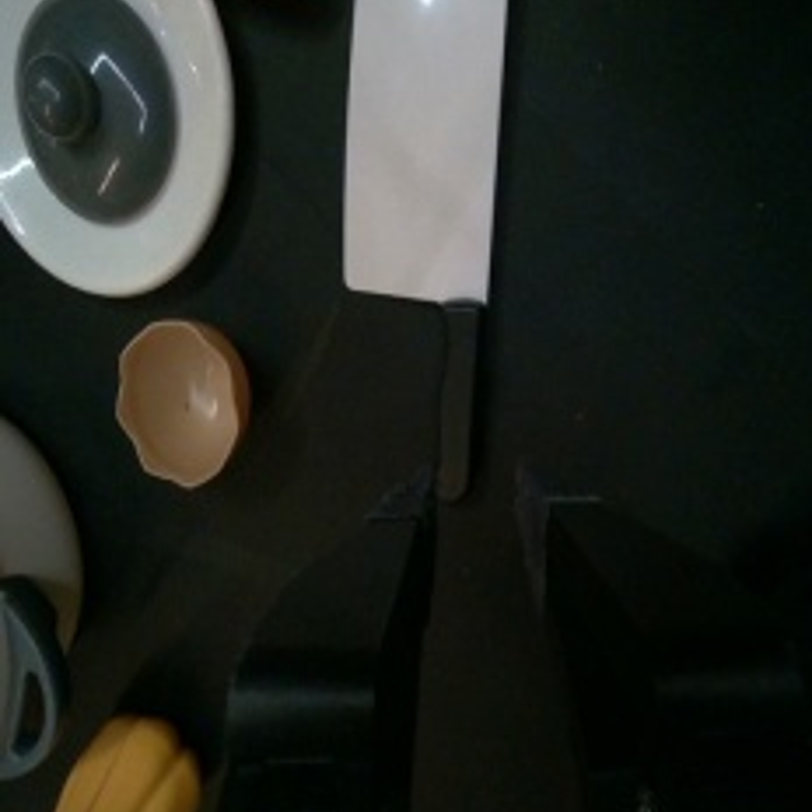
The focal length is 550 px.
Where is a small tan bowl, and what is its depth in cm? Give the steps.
Location: (176, 393)
Opposite edges: (117, 404), (250, 404)
Size in pixels = 250 - 117 = 133 px
Actual size ≈ 4.5 cm
Distance = focal length · actual size / size in pixels = 550 · 4.5 / 133 = 18.6 cm
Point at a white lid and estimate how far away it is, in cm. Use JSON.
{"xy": [106, 106], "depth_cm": 18.4}
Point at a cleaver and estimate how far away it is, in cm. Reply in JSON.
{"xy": [428, 138], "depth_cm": 19.1}
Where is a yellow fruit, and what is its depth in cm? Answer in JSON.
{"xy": [106, 806], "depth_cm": 21.1}
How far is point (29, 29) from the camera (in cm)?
18.2
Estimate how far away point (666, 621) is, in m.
0.077
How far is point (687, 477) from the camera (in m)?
0.199
